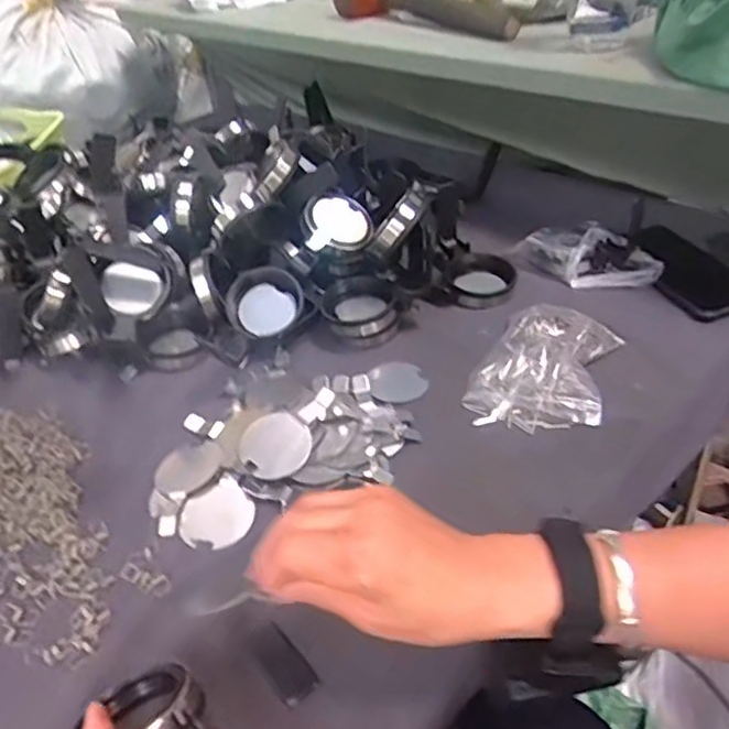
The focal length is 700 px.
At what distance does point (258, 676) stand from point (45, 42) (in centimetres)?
109.7

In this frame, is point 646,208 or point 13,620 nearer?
point 13,620

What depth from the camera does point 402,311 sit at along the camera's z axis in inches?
25.49

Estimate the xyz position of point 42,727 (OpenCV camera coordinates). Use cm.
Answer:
(-18.6, 20.9, 40.1)

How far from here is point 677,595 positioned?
341 mm

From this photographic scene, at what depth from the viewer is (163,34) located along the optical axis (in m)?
1.20

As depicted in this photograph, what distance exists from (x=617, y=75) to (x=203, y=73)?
2.895 feet

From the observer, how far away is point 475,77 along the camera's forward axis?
0.74 meters

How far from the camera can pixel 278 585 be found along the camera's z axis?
13.59 inches

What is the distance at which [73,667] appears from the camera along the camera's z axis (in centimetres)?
42.8

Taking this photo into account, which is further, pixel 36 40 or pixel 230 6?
pixel 36 40

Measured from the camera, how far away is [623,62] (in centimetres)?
65.3

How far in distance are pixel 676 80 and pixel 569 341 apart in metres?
0.26

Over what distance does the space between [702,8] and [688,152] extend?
13.1cm

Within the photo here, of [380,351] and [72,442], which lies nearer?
[72,442]

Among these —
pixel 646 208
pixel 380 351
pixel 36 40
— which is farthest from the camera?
pixel 36 40

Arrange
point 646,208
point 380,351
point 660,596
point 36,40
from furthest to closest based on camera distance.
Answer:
point 36,40, point 646,208, point 380,351, point 660,596

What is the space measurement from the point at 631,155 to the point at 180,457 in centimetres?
56.7

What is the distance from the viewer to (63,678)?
423 mm

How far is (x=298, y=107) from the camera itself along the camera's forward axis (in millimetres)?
1109

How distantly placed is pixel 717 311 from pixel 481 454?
282 mm

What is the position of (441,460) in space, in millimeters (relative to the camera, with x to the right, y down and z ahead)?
(59, 75, 539)

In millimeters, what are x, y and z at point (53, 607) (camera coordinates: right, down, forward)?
(-207, 161, 462)
